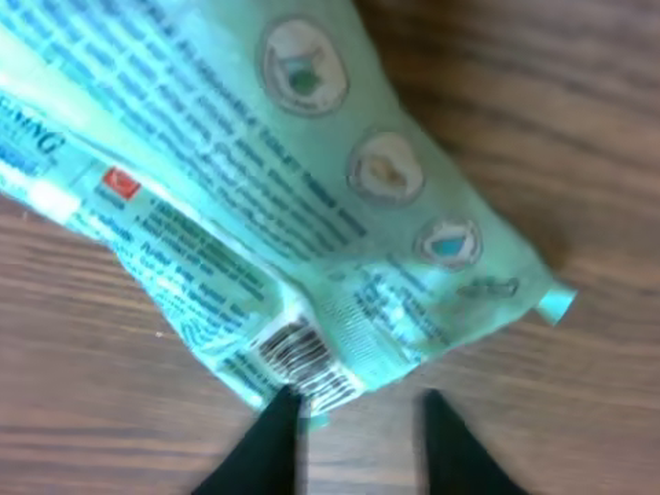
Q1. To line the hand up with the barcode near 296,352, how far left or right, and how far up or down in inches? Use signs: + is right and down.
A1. -0.6, -0.5

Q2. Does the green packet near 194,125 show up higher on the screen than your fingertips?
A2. yes

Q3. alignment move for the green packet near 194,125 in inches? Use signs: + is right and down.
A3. -1.0, -2.4

